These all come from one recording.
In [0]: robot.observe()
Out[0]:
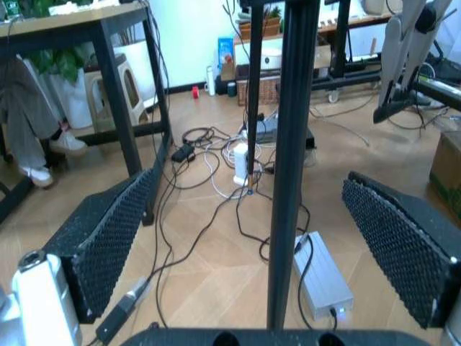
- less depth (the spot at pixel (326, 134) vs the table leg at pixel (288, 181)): The table leg at pixel (288, 181).
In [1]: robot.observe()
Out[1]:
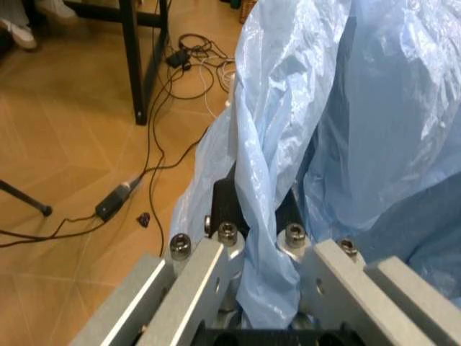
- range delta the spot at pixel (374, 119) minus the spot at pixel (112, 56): -1.43 meters.
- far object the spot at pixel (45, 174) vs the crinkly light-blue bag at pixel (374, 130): The spot at pixel (45, 174).
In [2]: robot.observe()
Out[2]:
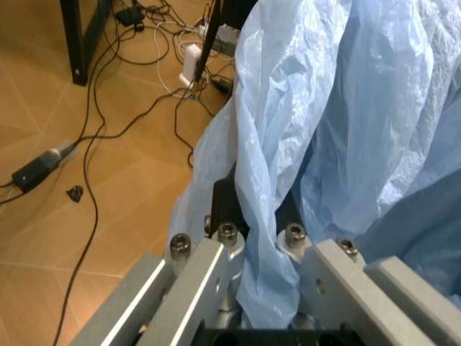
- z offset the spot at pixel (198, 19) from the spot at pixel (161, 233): 0.81 meters.
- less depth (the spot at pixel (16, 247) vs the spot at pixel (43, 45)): The spot at pixel (16, 247).
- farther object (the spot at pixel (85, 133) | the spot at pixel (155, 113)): The spot at pixel (155, 113).
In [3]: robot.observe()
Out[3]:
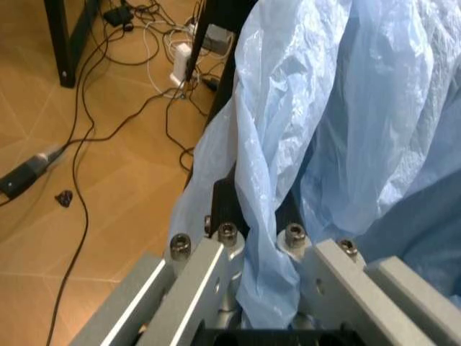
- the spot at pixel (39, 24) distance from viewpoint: 1.20 meters.
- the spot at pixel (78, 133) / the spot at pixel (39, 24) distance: 0.61 meters.
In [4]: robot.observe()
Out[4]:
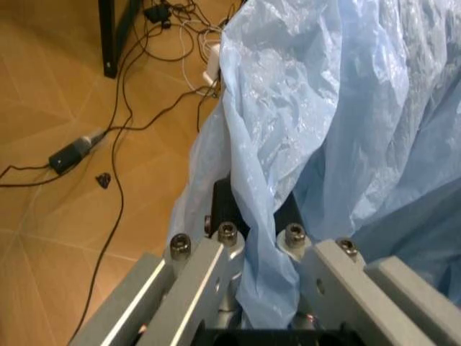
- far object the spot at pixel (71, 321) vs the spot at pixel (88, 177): The spot at pixel (88, 177).
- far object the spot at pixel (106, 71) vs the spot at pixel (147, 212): The spot at pixel (106, 71).
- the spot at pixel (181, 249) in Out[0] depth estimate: 1.05 meters.
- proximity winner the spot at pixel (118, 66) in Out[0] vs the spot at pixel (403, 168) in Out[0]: The spot at pixel (403, 168) in Out[0].
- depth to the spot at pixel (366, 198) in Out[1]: 0.13 meters.
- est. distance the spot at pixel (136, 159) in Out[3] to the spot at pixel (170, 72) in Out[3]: 0.52 meters.
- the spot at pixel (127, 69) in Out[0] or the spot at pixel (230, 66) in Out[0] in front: The spot at pixel (127, 69) in Out[0].
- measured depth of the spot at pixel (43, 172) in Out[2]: 0.83 meters.
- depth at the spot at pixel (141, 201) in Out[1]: 1.01 meters.
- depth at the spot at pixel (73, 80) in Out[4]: 1.08 meters.
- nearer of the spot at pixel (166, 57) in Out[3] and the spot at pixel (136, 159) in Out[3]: The spot at pixel (136, 159) in Out[3].
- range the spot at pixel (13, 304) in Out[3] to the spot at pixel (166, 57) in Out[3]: 1.12 meters.
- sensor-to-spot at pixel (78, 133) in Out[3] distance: 0.98 meters.
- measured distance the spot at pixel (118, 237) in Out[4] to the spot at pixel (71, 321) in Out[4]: 0.23 meters.
